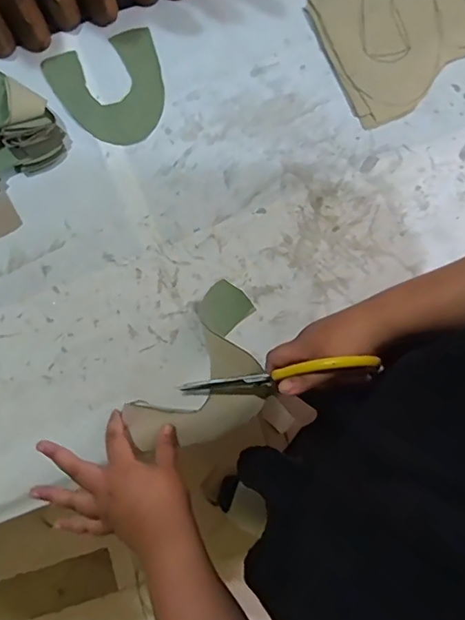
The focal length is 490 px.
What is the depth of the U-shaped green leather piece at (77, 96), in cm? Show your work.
Opposite edges: (48, 84), (155, 47)
Real size ~ 15.4 cm
Size in the image = sqrt((155 - 48)**2 + (84 - 47)**2) = 113 px
Depth = focal length * real size / size in the image = 490 * 15.4 / 113 = 66.8 cm
